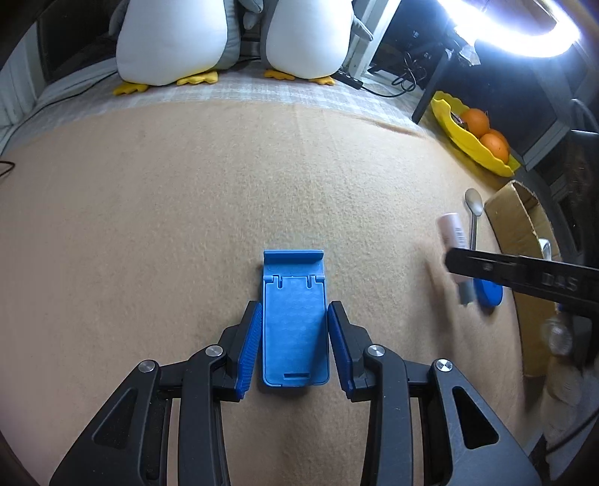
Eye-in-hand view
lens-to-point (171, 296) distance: 12 cm.
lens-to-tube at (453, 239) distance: 14 cm.
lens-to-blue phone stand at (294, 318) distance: 12 cm.
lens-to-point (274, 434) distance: 10 cm.
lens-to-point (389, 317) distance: 14 cm.
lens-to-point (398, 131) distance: 26 cm.
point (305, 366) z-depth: 11 cm.
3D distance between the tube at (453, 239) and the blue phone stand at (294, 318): 13 cm.
